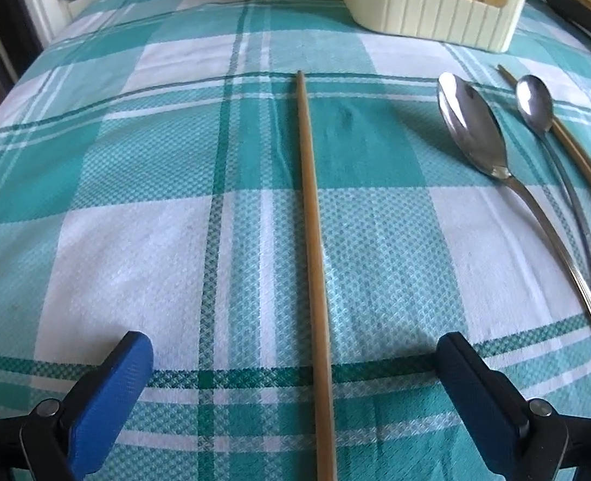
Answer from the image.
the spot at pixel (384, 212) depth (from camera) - 14 centimetres.
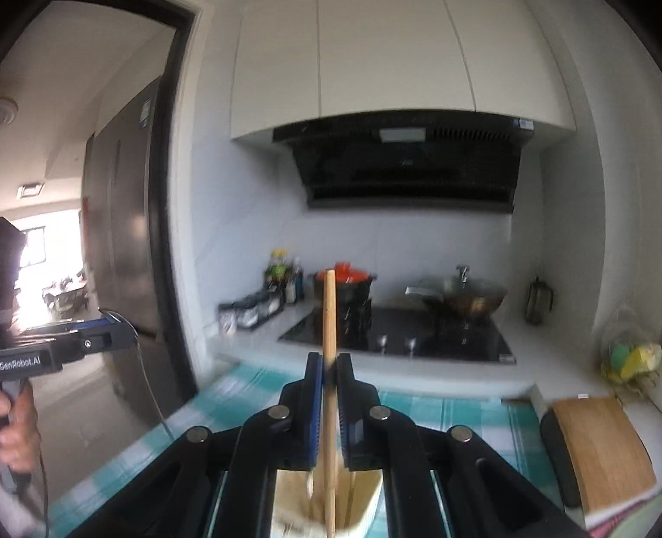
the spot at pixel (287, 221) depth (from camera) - 130 centimetres.
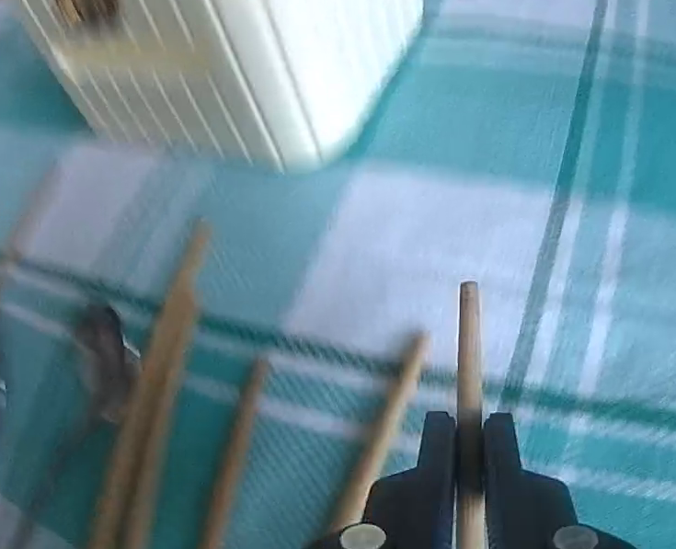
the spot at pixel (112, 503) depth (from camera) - 18 centimetres.
